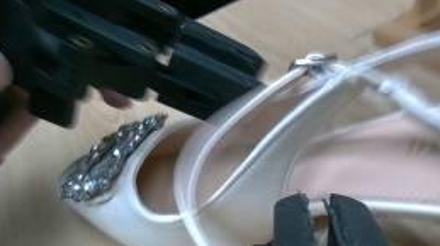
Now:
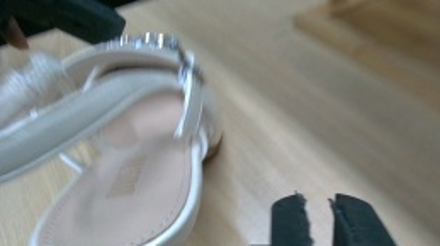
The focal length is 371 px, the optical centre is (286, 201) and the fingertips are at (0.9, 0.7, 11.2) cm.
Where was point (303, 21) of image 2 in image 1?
[384, 35]
